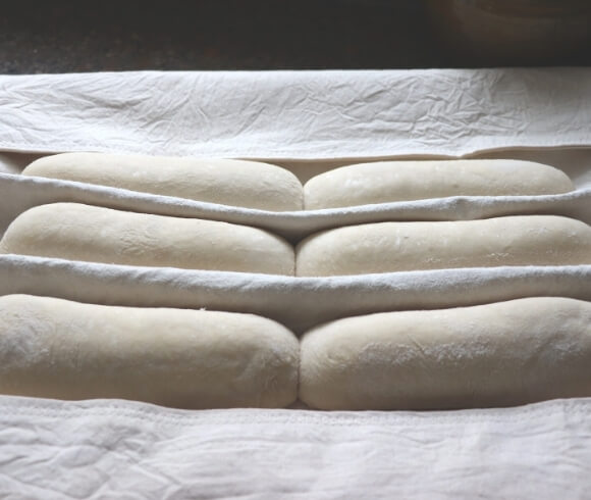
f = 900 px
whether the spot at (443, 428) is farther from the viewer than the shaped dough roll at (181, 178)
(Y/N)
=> N
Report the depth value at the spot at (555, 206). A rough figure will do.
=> 66 centimetres
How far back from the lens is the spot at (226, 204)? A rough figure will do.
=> 67 centimetres
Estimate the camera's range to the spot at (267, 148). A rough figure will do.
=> 75 centimetres
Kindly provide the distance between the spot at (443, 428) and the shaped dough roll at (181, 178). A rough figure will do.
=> 27 centimetres
